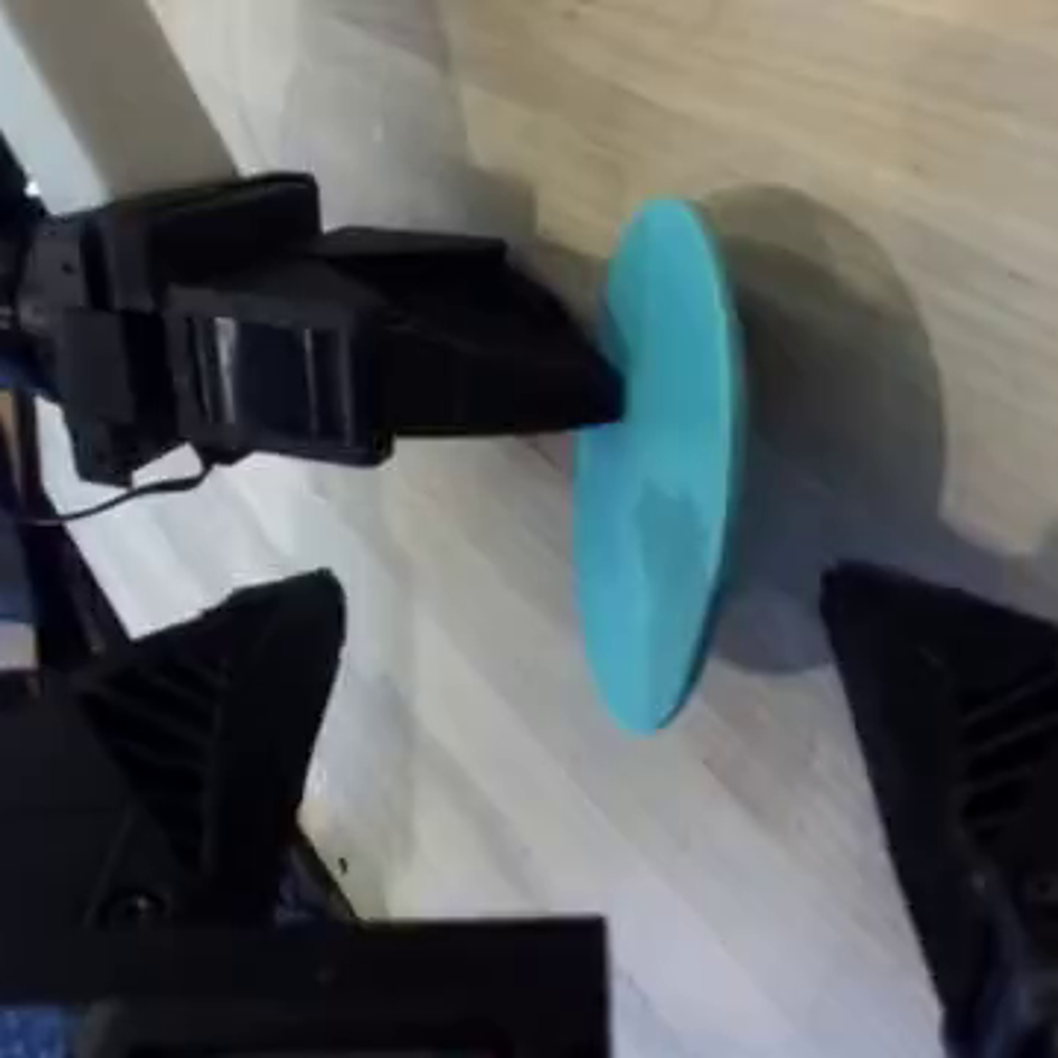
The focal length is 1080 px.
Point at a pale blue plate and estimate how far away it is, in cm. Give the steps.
Position in the image: (662, 459)
Edge pixels: (638, 730), (679, 203)
Apparent size = √((679 - 638)² + (730 - 203)²) = 529 px
Physical size ≈ 10.6 cm
Distance = focal length × physical size / apparent size = 1080 × 10.6 / 529 = 21.6 cm
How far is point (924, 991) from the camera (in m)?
0.238
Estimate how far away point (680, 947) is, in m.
0.306
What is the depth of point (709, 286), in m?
0.191
